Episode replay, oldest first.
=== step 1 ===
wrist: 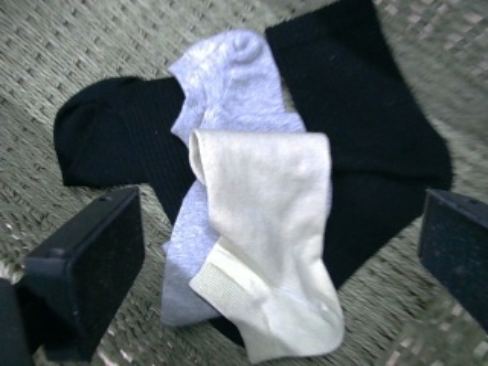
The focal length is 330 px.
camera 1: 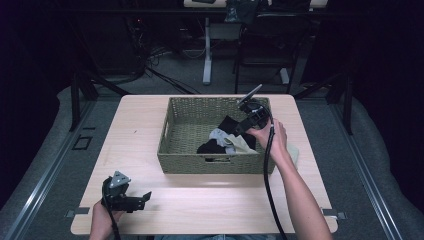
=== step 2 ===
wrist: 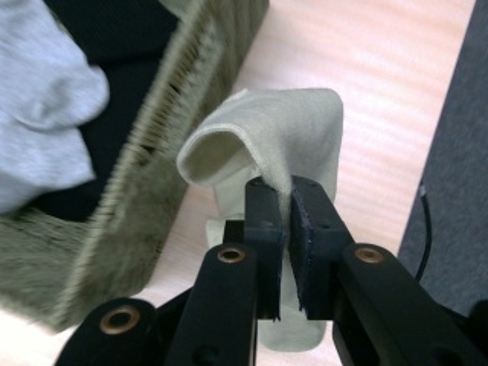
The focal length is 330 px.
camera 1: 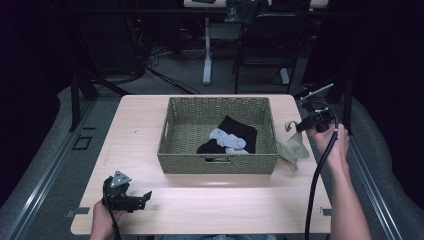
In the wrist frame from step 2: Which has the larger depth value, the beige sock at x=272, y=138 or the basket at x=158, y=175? It would be the basket.
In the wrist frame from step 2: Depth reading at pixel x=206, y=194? Close to 25.9 centimetres.
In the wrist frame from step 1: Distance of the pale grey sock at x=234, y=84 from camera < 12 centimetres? no
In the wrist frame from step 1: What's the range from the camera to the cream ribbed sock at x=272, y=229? About 18.1 centimetres.
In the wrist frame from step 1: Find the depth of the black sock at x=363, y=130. Somewhere near 20.6 centimetres.
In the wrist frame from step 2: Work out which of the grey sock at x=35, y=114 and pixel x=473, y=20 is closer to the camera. The grey sock at x=35, y=114 is closest.
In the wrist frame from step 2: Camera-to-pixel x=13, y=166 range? That's 23.9 centimetres.
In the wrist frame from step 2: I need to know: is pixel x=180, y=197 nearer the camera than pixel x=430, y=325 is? no
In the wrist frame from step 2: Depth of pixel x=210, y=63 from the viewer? Roughly 19.4 centimetres.
